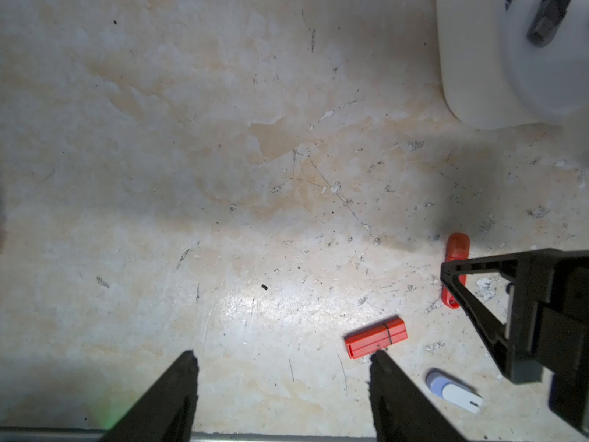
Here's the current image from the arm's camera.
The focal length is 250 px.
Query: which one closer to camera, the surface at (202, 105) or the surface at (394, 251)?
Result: the surface at (202, 105)
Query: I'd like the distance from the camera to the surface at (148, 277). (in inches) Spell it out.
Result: eight inches
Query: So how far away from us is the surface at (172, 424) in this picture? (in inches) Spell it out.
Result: three inches
